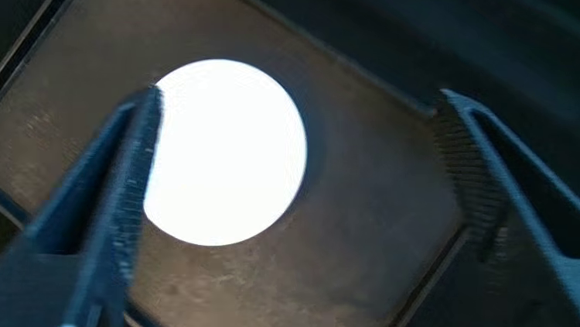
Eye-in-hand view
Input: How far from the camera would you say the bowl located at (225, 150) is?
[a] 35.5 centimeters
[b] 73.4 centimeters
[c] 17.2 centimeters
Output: [a] 35.5 centimeters
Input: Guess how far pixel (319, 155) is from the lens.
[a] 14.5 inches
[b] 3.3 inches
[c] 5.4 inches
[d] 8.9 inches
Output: [a] 14.5 inches
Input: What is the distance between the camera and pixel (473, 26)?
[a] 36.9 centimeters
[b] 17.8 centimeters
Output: [a] 36.9 centimeters
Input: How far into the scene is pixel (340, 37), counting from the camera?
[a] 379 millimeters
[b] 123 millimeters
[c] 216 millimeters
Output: [a] 379 millimeters
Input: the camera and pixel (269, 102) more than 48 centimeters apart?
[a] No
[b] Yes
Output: [a] No
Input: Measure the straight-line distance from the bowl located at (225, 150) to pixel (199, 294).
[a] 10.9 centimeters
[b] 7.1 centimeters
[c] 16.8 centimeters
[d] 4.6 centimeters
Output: [a] 10.9 centimeters
